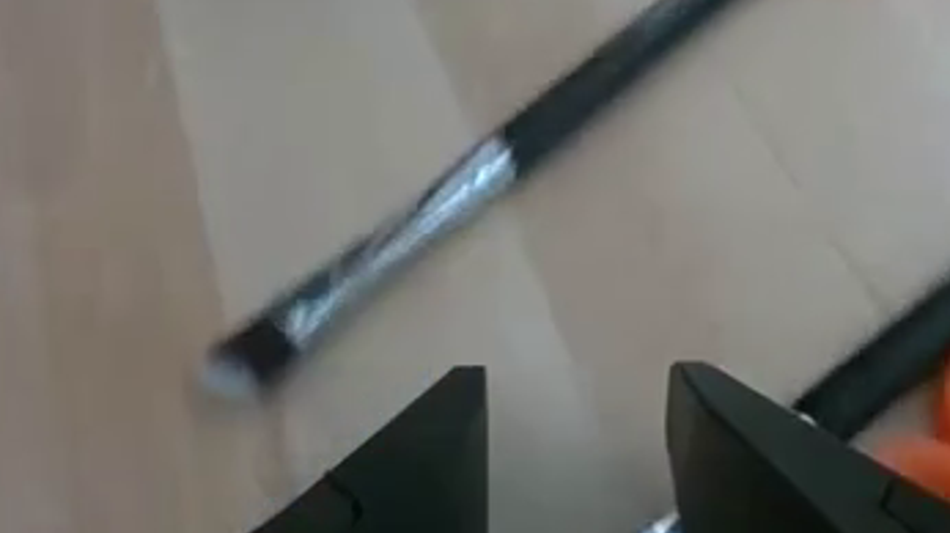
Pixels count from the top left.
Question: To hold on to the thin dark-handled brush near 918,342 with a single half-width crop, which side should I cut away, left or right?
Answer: Left.

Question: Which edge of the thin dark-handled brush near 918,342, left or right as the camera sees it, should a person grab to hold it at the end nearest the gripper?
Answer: Left.

